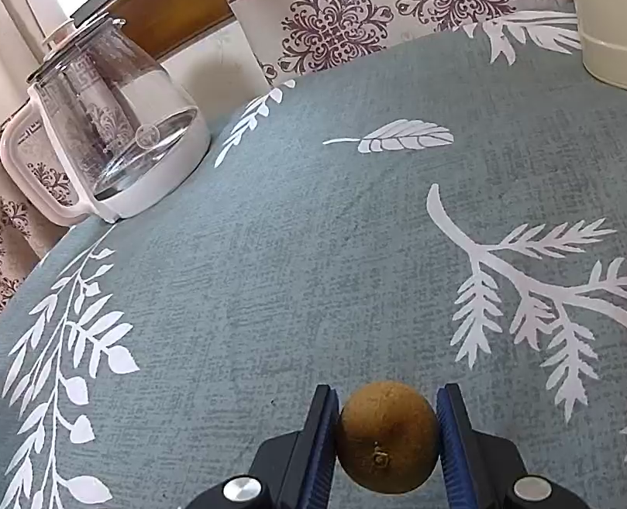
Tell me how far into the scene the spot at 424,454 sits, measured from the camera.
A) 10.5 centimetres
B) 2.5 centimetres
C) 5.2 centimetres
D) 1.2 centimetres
A) 10.5 centimetres
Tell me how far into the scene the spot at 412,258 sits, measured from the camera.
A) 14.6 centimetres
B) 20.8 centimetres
B) 20.8 centimetres
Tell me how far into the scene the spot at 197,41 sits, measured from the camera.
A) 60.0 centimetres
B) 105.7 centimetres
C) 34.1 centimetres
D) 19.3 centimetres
A) 60.0 centimetres
